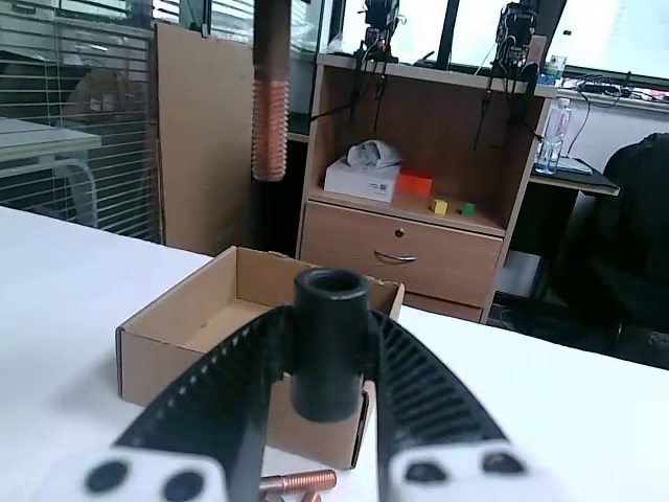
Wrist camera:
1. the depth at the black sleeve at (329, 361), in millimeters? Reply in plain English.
In this image, the depth of the black sleeve at (329, 361) is roughly 124mm.
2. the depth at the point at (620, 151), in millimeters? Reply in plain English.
In this image, the depth of the point at (620, 151) is roughly 1597mm.
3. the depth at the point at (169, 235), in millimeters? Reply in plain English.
In this image, the depth of the point at (169, 235) is roughly 1231mm.
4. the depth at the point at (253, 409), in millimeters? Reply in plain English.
In this image, the depth of the point at (253, 409) is roughly 94mm.
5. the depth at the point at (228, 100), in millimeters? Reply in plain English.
In this image, the depth of the point at (228, 100) is roughly 1327mm.
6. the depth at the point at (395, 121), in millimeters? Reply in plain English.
In this image, the depth of the point at (395, 121) is roughly 1369mm.
